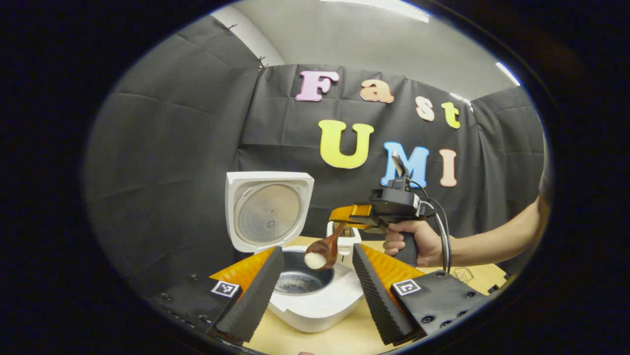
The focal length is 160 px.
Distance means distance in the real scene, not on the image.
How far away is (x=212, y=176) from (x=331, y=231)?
2.384 feet

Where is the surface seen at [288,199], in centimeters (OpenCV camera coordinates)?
(-7.7, 6.0, 44.3)

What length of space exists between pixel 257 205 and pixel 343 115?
87.2 centimetres

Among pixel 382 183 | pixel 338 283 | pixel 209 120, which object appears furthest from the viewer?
pixel 382 183

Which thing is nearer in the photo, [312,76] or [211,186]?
[211,186]

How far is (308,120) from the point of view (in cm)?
95.7

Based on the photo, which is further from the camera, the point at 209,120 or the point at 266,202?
the point at 209,120

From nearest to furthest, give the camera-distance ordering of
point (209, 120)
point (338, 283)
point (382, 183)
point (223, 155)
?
point (338, 283)
point (209, 120)
point (223, 155)
point (382, 183)

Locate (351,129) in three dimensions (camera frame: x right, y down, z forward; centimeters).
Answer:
(23.0, -38.3, 95.0)

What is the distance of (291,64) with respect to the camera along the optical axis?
948 mm

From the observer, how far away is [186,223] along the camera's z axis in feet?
1.869

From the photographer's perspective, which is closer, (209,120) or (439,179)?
(209,120)

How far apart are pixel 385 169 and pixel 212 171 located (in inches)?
42.00

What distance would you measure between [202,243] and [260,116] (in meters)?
0.997

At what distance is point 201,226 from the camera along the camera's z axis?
2.185 ft

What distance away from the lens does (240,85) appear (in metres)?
0.832

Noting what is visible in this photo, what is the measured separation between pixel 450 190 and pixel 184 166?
1.785 meters

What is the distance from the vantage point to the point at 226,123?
31.72 inches

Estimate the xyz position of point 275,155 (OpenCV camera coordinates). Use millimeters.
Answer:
(-254, -189, 968)

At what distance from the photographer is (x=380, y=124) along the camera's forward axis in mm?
938

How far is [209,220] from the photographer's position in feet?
2.402

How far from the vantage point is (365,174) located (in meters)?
0.967

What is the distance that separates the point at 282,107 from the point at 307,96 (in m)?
0.199
